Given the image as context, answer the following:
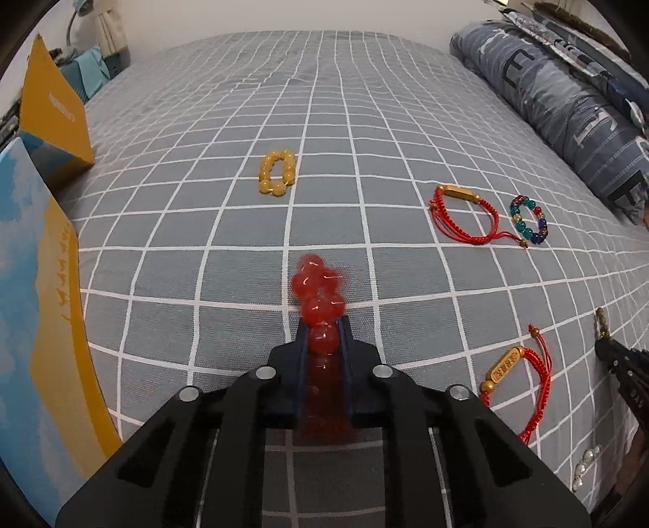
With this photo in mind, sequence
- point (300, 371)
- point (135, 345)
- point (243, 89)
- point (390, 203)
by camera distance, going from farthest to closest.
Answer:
point (243, 89), point (390, 203), point (135, 345), point (300, 371)

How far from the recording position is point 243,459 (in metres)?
0.04

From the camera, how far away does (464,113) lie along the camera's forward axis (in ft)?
1.21

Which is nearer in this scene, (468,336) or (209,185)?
(468,336)

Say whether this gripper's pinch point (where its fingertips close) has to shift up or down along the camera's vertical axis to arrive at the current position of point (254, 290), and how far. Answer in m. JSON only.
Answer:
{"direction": "up", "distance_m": 0.022}

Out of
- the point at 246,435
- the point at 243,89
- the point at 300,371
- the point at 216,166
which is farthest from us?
the point at 243,89

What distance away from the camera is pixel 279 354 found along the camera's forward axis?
3.58 inches

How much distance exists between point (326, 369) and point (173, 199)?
17.2 cm

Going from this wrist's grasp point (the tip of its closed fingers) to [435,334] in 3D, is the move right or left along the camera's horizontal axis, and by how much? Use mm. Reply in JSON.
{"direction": "right", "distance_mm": 62}

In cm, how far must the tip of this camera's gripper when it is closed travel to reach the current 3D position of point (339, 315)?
2.2

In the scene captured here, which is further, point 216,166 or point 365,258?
point 216,166

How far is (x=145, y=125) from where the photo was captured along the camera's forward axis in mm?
276

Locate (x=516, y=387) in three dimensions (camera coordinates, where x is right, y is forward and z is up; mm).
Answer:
(118, 104, -73)

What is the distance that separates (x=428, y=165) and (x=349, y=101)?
0.19 m

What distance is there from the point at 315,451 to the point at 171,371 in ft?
0.27

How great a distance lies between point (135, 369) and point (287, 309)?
9.6 centimetres

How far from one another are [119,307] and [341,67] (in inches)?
25.21

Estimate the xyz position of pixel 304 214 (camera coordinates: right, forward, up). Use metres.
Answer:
(-0.013, 0.166, 0.036)

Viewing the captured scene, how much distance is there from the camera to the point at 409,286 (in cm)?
13.9

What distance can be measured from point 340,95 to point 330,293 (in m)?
0.36

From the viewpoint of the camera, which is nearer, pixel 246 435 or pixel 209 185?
pixel 246 435

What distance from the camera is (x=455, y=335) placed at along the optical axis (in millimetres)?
123

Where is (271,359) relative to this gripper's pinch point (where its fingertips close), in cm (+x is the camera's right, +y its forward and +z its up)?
(-1.9, -4.2, 0.0)

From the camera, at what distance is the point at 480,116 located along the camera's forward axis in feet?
1.24

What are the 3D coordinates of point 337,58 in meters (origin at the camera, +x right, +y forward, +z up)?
(0.040, 0.508, 0.575)

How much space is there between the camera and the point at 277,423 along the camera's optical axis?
6.4 centimetres

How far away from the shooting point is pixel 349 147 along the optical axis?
0.22 m
